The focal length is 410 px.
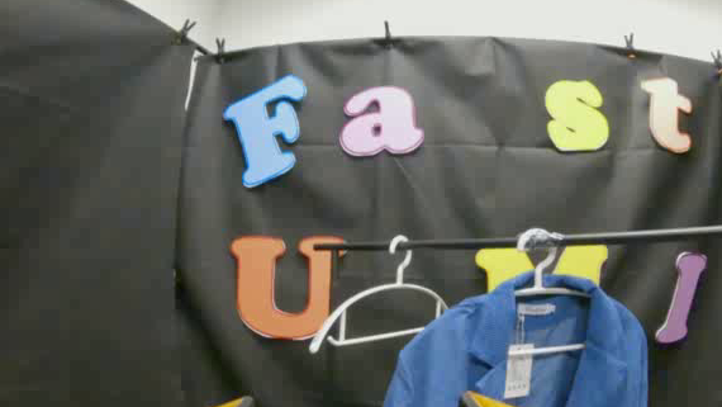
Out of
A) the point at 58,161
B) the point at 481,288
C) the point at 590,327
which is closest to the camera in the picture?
the point at 590,327

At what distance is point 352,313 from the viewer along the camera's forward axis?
903 millimetres

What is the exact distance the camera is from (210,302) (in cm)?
93.6

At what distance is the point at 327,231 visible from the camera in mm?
960

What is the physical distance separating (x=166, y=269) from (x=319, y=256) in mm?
387

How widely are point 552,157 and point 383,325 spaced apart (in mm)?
619

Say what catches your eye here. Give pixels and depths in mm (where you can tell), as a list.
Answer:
- empty white hanger (376,313)
- black rail (609,237): 417 mm

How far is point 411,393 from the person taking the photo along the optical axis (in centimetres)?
44.4

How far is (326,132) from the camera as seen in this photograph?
1.01 metres

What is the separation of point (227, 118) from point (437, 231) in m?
0.66

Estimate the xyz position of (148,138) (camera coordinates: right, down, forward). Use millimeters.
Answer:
(-529, -190, 905)

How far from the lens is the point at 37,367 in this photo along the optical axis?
54.1 centimetres

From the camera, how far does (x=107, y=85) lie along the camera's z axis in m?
0.79

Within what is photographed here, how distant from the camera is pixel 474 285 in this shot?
89.2 cm

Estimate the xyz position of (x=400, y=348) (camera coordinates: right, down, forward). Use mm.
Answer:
(93, 379, 881)

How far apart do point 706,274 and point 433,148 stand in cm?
83.9

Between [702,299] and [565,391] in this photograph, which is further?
[702,299]

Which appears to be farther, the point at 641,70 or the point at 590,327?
the point at 641,70
